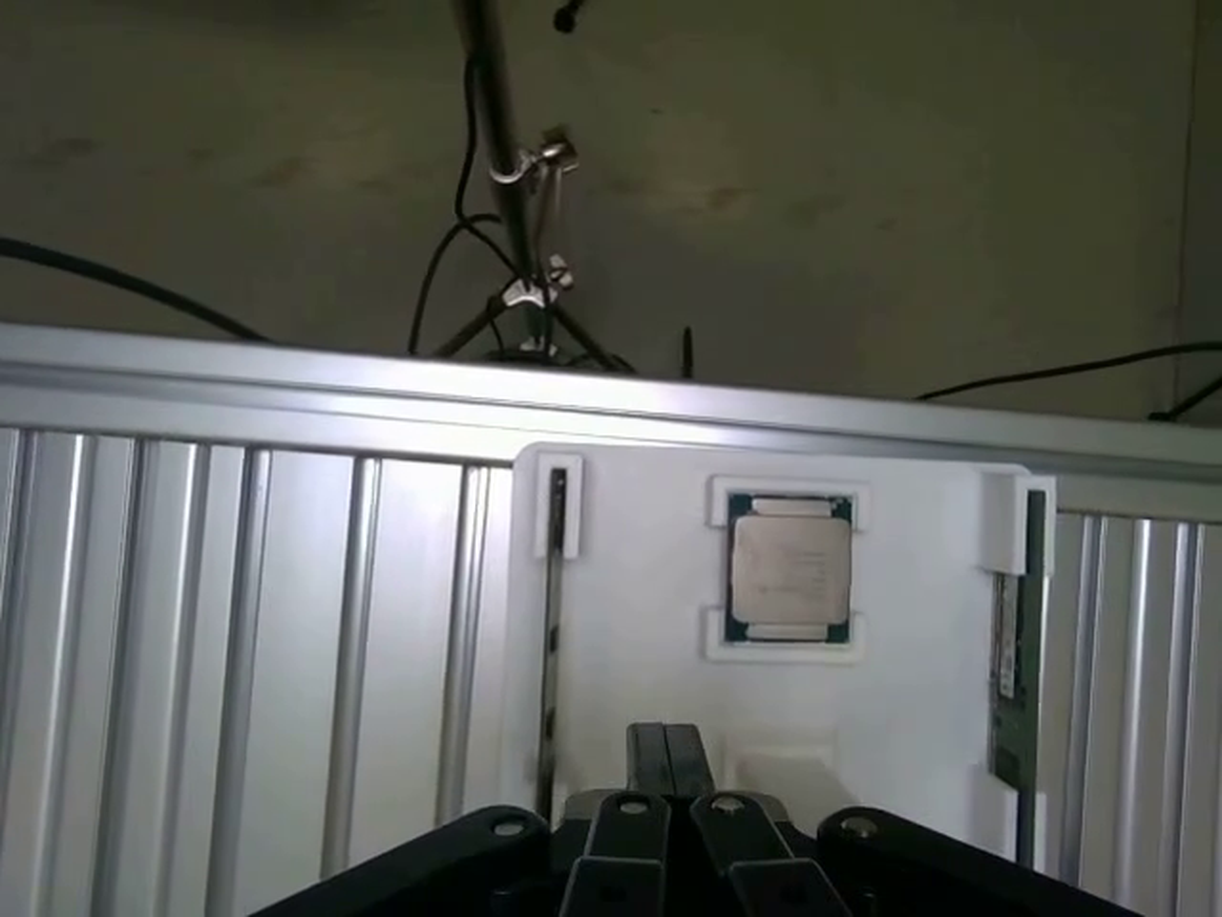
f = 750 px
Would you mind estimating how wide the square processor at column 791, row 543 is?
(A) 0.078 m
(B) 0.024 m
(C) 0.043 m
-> C
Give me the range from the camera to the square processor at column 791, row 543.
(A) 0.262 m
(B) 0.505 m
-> A
